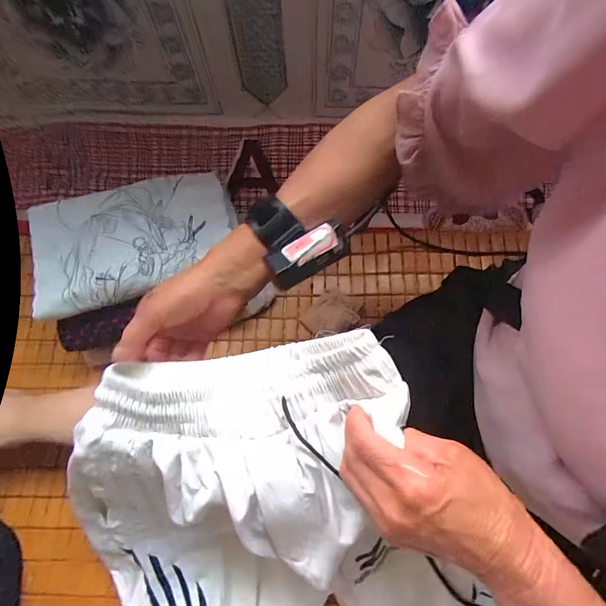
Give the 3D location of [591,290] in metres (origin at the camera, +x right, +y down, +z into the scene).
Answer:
(0.153, -0.007, 0.182)

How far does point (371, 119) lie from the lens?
0.923 feet

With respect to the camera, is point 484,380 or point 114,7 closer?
point 484,380

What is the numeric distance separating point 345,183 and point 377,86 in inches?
12.88

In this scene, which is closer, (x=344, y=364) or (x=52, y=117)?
(x=344, y=364)

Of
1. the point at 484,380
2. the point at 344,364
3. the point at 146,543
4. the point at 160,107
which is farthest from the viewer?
the point at 160,107

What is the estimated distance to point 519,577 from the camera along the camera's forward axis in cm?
18.6

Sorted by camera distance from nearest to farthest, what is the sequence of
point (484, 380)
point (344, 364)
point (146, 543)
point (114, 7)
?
1. point (344, 364)
2. point (484, 380)
3. point (146, 543)
4. point (114, 7)

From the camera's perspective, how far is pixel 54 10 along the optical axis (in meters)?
0.448

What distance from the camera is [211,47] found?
0.474 metres

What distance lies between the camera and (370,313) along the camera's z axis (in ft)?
1.688

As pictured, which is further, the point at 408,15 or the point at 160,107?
the point at 160,107

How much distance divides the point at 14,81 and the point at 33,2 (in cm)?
14.4

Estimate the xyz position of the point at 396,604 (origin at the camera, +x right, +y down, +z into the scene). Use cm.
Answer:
(9.0, 29.2, 33.2)

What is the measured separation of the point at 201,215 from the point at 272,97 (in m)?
0.239

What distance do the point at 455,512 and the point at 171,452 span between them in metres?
0.220

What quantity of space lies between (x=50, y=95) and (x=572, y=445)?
0.800m

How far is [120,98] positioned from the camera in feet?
1.844

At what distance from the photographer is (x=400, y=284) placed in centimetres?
53.5

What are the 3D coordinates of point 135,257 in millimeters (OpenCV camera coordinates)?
(-210, -57, 431)

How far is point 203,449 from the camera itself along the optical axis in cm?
28.5

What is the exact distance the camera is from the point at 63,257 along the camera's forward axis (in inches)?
16.87

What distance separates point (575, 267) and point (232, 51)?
50.6 cm
